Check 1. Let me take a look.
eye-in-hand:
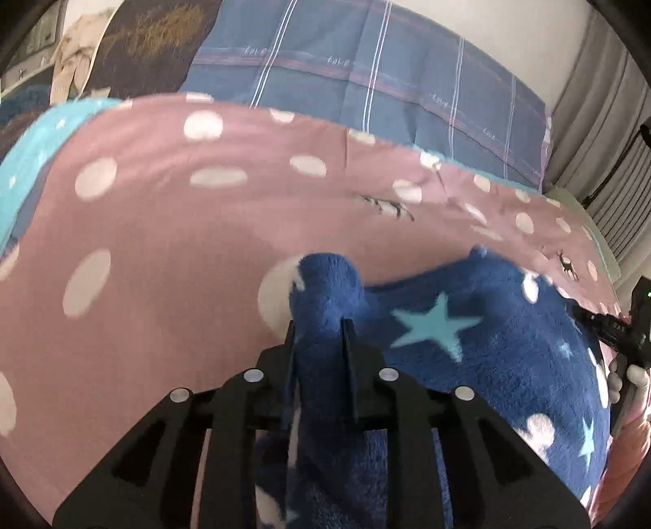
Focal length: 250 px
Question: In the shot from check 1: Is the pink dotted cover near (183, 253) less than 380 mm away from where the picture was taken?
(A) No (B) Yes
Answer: (B)

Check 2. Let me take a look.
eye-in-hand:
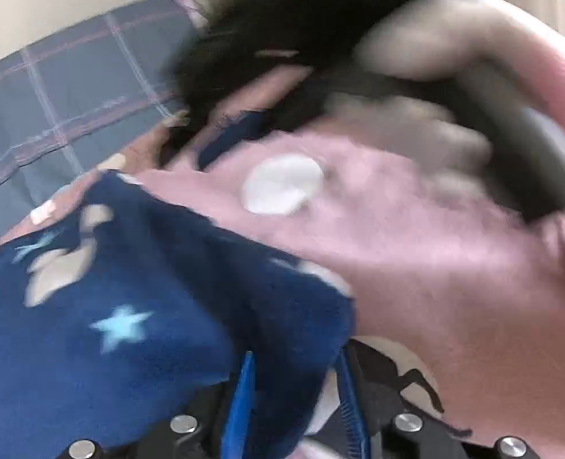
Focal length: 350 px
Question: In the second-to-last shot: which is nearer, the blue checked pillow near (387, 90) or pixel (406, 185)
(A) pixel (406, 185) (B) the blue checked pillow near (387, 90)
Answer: (A)

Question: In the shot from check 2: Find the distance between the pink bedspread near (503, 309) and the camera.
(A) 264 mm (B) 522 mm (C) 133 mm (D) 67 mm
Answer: (C)

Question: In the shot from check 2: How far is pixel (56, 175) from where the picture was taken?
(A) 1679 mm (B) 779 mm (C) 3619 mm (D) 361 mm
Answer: (B)

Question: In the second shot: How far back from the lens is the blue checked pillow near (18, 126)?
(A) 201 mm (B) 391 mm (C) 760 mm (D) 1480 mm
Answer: (C)

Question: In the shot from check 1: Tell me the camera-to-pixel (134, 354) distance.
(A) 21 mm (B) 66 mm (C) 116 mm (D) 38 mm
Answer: (C)

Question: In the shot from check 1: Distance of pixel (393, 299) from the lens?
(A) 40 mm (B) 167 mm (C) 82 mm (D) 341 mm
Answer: (B)

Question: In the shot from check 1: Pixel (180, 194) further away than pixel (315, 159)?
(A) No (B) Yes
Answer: (A)

